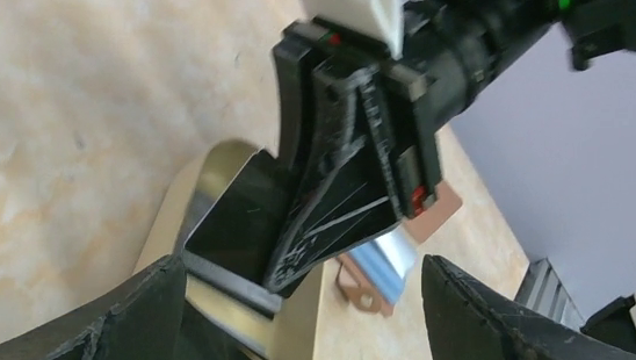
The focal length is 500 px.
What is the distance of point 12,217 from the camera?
0.752 feet

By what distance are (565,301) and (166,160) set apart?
708 mm

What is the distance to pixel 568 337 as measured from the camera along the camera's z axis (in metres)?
0.087

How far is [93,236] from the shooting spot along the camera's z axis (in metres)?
0.256

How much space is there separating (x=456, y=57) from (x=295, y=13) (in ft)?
1.178

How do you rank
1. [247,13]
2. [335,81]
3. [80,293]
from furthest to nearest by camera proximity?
[247,13] > [80,293] > [335,81]

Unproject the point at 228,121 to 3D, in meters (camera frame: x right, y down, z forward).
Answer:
(-0.069, -0.045, 0.384)

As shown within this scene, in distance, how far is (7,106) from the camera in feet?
0.835

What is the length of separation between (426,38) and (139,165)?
0.589ft

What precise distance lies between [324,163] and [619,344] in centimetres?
39.7

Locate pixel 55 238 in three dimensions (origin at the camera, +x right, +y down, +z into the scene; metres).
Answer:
(-0.129, 0.029, 0.239)

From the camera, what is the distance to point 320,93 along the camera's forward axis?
21.2 centimetres

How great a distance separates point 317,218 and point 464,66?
100 millimetres

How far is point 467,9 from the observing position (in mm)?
245

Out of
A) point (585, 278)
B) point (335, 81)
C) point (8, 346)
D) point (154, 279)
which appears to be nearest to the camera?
point (8, 346)

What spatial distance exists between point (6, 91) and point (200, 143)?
123 mm

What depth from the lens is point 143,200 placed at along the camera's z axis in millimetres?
290

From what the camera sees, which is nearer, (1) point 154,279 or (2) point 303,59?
(1) point 154,279

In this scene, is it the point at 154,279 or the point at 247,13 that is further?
the point at 247,13

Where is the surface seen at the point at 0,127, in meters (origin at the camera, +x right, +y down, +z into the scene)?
(-0.159, -0.027, 0.246)

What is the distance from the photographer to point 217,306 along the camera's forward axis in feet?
0.931

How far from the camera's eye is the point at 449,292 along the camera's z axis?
0.395 feet

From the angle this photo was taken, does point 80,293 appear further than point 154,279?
Yes
